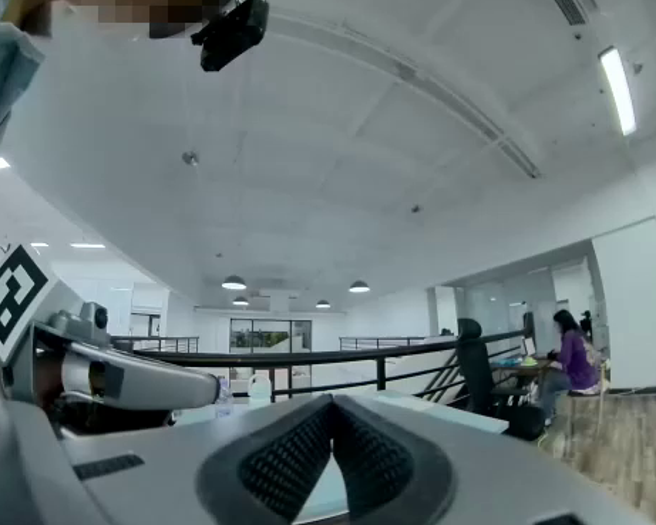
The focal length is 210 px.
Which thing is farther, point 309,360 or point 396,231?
point 396,231

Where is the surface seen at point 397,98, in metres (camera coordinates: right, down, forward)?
(0.803, -1.969, 2.219)

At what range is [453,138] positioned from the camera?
2660 mm

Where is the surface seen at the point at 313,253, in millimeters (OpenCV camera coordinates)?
(-430, -261, 6498)

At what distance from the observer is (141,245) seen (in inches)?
120.60

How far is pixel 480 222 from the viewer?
12.178 ft

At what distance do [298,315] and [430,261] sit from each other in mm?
4896

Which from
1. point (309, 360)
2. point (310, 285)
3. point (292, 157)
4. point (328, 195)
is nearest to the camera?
point (309, 360)

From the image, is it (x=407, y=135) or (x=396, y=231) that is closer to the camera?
(x=407, y=135)

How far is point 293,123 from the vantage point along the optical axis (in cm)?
263.9

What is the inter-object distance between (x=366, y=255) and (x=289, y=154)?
4.193 metres

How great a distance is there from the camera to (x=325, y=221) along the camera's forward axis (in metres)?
5.001

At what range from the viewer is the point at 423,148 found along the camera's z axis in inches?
115.53

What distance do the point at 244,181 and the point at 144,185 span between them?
1681 mm

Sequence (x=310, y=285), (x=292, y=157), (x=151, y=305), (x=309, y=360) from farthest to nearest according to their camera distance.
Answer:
(x=310, y=285), (x=151, y=305), (x=292, y=157), (x=309, y=360)

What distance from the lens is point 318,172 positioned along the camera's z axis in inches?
140.31

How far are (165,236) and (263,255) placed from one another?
2990mm

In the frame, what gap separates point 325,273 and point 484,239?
5382mm

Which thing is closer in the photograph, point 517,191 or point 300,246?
point 517,191

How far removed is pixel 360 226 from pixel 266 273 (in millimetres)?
4156

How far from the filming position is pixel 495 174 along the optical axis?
313.3 centimetres

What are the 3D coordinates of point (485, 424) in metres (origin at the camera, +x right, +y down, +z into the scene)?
(0.637, 0.630, 0.590)

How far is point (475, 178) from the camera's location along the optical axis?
132.02 inches
